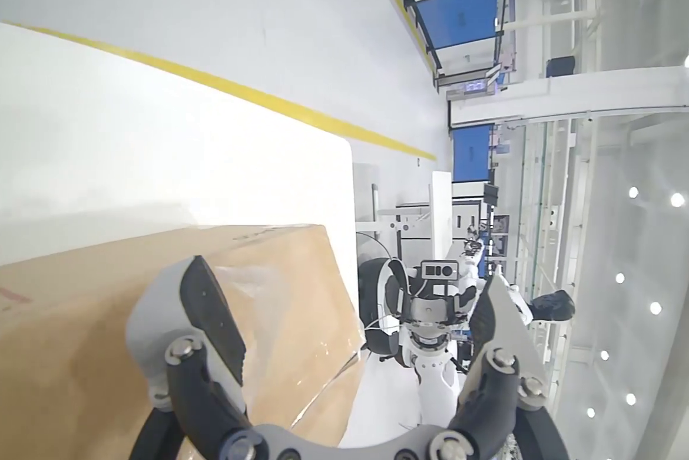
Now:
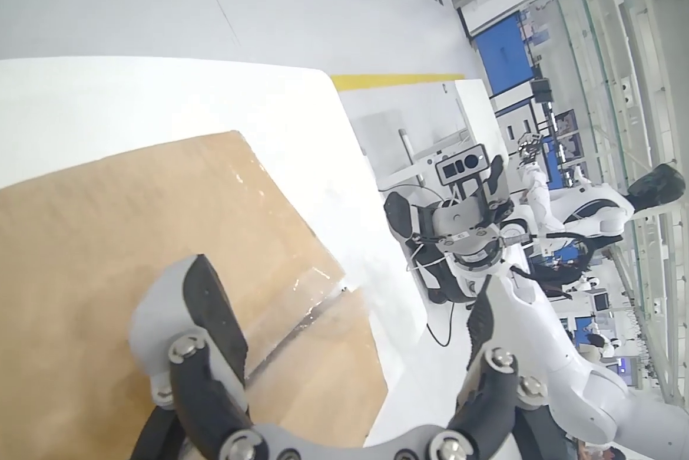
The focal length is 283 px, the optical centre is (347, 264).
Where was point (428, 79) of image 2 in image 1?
[407, 150]
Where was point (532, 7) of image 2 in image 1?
[505, 125]
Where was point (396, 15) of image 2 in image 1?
[400, 87]
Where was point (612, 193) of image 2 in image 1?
[520, 300]
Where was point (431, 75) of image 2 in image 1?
[410, 147]
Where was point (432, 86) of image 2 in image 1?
[409, 157]
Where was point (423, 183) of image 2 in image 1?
[377, 237]
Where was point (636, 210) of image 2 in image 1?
[534, 318]
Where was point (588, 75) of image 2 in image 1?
[529, 194]
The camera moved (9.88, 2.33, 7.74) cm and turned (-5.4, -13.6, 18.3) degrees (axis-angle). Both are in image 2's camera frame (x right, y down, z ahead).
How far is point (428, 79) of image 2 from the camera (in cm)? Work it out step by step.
Match in image 1: (407, 150)
Lens distortion: small
With the camera's turn undone = (407, 150) rotated by (5.4, 13.6, -18.3) degrees = (436, 82)
Shift in x = 436 - 428 = 8 px, too small to triangulate
Depth by eye: about 301.0 cm
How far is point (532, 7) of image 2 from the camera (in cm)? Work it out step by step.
Match in image 1: (505, 125)
Lens distortion: too large to triangulate
Depth by eye: about 437.9 cm
